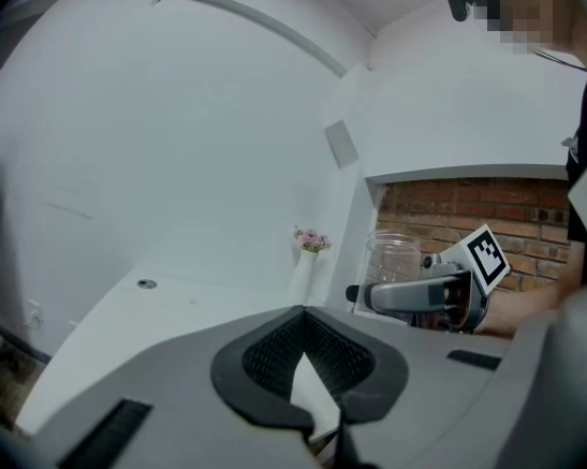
- Which is closest to the camera between the cup at pixel (392, 263) and point (435, 148)?
- The cup at pixel (392, 263)
- Which is closest to the camera between point (251, 341) and point (262, 230)?
- Point (251, 341)
- Which is closest to the camera between point (429, 243) and point (299, 115)?
- Point (429, 243)
- Which is closest to the camera between point (282, 337) and point (197, 223)?
- Point (282, 337)
